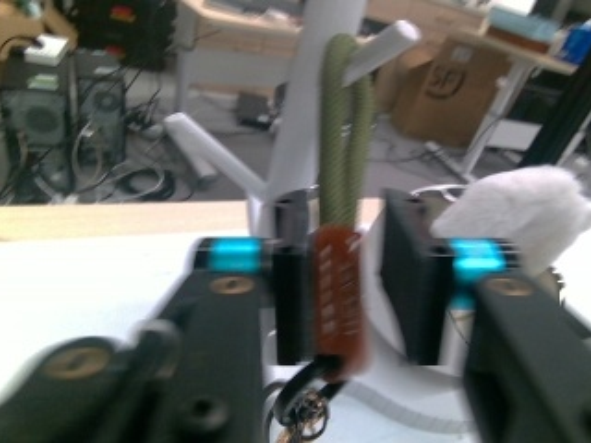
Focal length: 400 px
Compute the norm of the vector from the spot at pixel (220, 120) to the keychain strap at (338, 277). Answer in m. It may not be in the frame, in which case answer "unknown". 2.19 m
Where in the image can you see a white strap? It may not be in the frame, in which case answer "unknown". unknown
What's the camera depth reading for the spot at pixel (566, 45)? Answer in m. 2.02 m
